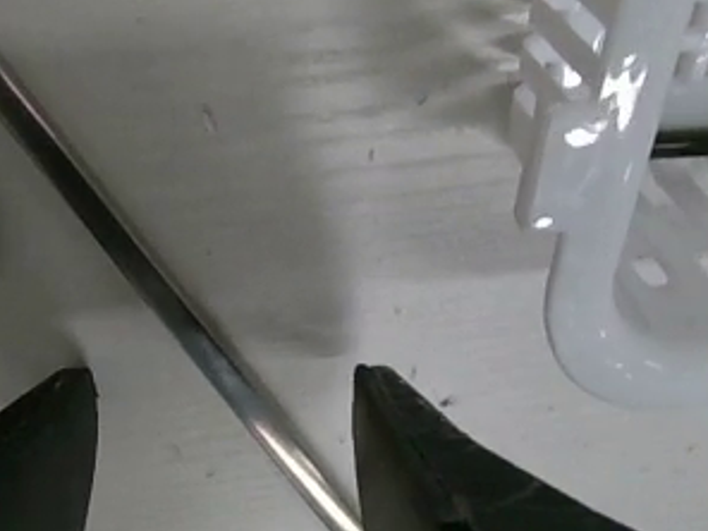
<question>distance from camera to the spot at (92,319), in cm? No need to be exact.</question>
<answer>14 centimeters.</answer>
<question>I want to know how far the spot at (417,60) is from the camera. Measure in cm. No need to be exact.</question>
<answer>13 centimeters.</answer>
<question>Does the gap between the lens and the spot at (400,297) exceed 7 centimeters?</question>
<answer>Yes.</answer>
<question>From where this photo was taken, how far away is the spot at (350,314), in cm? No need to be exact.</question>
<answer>15 centimeters.</answer>
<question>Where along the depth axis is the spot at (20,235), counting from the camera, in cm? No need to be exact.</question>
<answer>13 centimeters.</answer>
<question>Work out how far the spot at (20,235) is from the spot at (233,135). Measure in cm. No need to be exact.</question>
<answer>3 centimeters.</answer>
